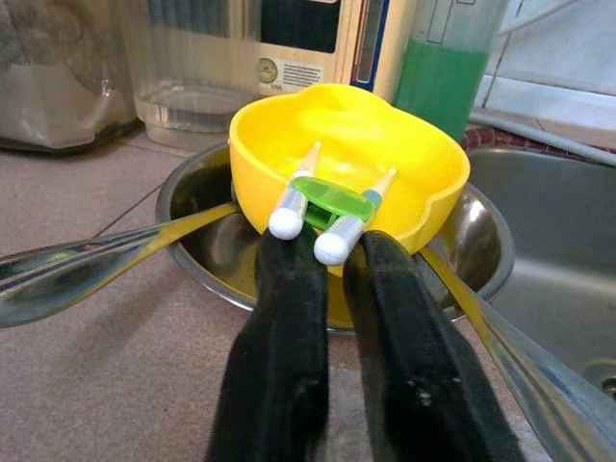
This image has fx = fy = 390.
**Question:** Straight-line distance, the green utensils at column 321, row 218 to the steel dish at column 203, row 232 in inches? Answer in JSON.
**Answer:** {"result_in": 3.1}

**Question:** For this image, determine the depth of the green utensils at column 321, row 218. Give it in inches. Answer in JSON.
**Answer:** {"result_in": 4.2}

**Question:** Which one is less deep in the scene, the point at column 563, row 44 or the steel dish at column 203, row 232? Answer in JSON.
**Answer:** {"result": "steel dish at column 203, row 232"}

